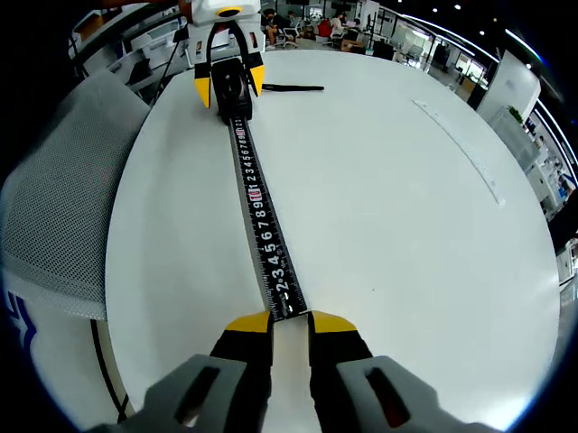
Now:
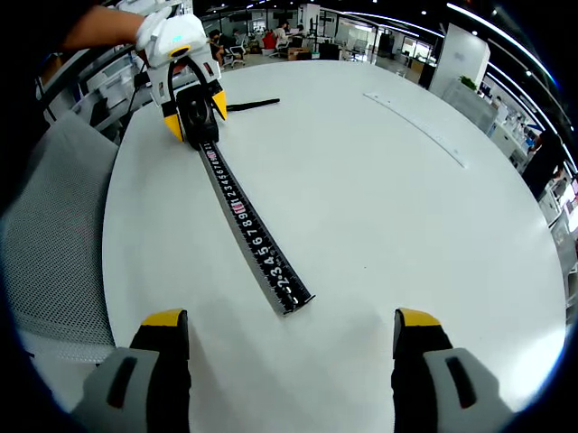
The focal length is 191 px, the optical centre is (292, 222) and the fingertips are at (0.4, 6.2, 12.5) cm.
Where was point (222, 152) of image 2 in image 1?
[252, 132]
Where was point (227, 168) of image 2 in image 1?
[253, 149]
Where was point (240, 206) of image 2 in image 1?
[258, 193]
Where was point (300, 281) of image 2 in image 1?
[299, 291]
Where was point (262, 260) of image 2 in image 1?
[266, 257]
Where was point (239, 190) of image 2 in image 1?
[261, 176]
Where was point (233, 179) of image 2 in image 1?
[257, 163]
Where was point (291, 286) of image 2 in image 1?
[289, 293]
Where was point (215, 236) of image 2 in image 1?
[225, 221]
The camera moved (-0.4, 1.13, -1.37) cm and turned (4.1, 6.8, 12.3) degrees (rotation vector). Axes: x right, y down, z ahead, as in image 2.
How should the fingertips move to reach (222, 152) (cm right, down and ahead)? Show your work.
Match in image 1: (252, 132)
Lens distortion: too large to triangulate
Depth ≈ 22.9 cm
Right of the camera ≈ -9.2 cm
Down from the camera ≈ -9.2 cm
Offset = (right, down, depth) - fingertips = (-9.2, -9.2, 22.9) - (0.4, 6.2, 12.5) = (-9.6, -15.4, 10.4) cm
Would closing now pinch that exact spot? no
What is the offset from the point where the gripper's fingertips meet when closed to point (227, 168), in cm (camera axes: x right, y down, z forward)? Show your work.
Match in image 1: (253, 149)
Lens distortion: too large to triangulate
Depth ≈ 20.3 cm
Right of the camera ≈ -7.4 cm
Down from the camera ≈ -6.2 cm
Offset = (right, down, depth) - fingertips = (-7.4, -6.2, 20.3) - (0.4, 6.2, 12.5) = (-7.8, -12.4, 7.8) cm
Would closing now pinch that exact spot? no
